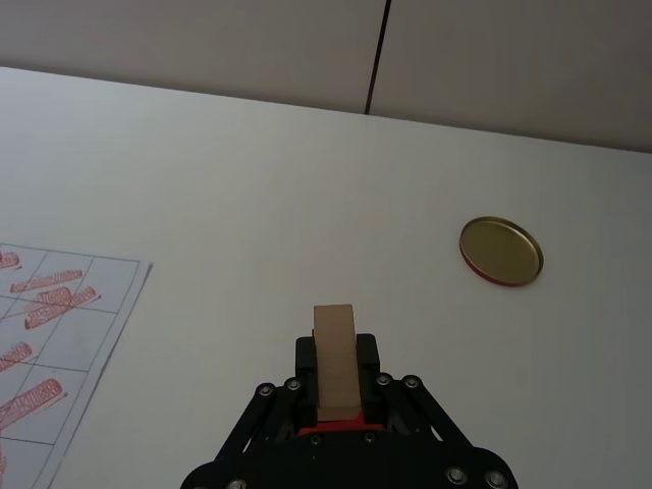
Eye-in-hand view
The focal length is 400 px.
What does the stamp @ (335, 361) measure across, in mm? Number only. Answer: 16
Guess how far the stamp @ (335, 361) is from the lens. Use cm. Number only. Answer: 15.8
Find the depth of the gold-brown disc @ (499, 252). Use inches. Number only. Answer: 11.7
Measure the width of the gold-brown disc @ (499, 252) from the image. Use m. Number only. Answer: 0.062
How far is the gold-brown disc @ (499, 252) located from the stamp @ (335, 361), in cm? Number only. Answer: 19.1
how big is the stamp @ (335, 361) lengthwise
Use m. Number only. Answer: 0.046
